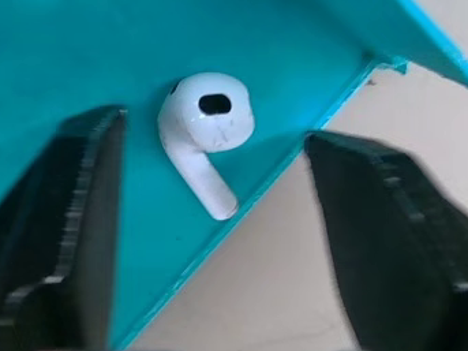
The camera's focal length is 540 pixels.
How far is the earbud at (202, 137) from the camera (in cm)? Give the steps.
Real span ≈ 2.5 cm
Edges: (191, 190), (216, 72)
Span in pixels = √((216 − 191)² + (190 − 72)²) = 121 px
Depth = focal length × real span / span in pixels = 540 × 2.5 / 121 = 11.2 cm
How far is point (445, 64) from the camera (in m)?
0.085
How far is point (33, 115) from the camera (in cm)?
11.6
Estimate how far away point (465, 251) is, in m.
0.068
